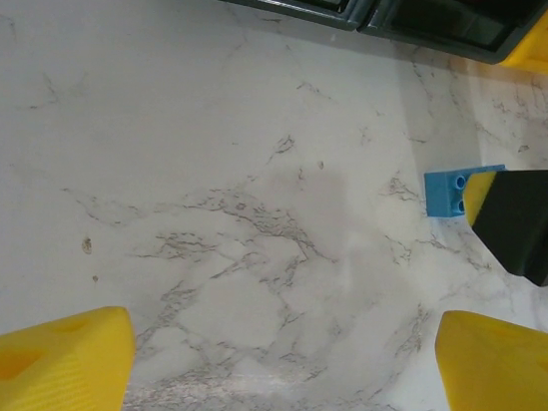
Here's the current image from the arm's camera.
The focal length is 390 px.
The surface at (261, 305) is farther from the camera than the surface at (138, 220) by 1.1in.
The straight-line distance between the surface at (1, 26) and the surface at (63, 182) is 2.7in.
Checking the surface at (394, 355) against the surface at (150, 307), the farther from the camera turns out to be the surface at (394, 355).
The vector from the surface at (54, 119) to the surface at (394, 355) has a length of 9.7in.
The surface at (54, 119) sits 7.0in from the camera.
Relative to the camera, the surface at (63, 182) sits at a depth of 7.0in.
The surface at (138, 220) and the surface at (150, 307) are 1.7in apart.
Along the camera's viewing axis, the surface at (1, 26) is 6.6in out.
